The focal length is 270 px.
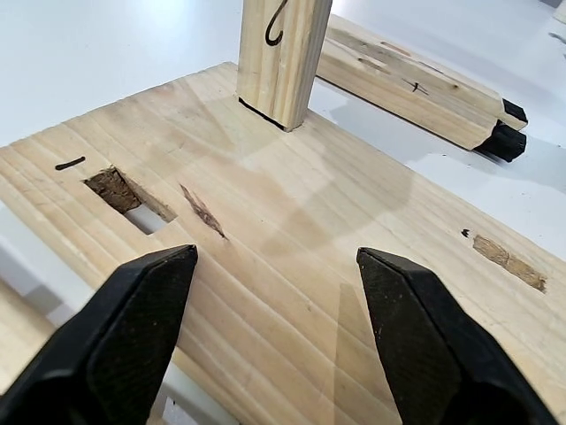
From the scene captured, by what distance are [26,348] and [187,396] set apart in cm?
5.6

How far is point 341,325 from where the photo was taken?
0.318 ft

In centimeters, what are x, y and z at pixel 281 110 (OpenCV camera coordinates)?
(-0.1, -7.1, 15.7)

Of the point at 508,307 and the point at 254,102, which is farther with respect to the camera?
the point at 254,102

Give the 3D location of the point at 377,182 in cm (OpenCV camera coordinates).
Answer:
(5.1, -2.6, 14.3)

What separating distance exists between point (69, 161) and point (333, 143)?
12.6 centimetres

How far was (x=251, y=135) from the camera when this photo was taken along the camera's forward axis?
153 mm

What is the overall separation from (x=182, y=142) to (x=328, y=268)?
95 millimetres

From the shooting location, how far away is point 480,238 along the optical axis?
0.443ft

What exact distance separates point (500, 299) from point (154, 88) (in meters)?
0.206

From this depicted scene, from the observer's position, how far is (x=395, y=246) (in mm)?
123

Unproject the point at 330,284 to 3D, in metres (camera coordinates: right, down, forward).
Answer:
(0.019, 0.021, 0.106)

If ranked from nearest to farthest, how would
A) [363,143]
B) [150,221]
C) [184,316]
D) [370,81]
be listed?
[184,316]
[150,221]
[363,143]
[370,81]

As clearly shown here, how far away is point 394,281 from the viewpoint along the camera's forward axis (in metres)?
0.073

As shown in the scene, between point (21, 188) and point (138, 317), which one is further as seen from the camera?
point (21, 188)

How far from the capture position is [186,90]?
16.0cm

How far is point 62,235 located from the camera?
94 millimetres

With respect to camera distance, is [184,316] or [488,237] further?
[488,237]

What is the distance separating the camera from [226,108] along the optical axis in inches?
6.30

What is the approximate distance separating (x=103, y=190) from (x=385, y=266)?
11.7 centimetres

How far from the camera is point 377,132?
21.4cm

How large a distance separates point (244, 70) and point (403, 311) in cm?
15.1

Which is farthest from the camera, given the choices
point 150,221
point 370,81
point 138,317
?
point 370,81
